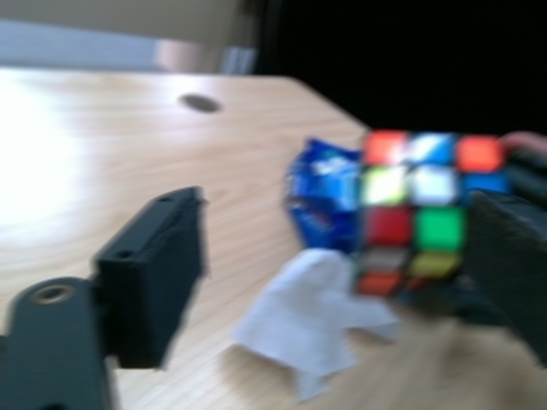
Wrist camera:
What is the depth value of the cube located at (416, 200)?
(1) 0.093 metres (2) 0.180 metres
(2)
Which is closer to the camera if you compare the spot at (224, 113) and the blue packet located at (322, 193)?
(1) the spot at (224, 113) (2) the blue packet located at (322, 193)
(2)
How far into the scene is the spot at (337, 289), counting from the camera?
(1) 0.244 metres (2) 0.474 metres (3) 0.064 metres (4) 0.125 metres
(1)
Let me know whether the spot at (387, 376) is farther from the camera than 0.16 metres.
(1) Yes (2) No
(1)
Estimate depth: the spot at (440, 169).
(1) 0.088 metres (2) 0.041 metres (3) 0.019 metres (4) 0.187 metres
(4)
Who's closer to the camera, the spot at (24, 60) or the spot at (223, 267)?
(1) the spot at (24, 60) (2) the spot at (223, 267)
(2)
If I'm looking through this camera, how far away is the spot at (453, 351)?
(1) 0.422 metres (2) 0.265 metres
(2)
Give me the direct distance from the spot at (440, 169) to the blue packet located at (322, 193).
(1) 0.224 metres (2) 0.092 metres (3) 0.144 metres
(3)
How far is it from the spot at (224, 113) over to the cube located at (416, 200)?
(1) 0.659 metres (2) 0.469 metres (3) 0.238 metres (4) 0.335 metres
(4)
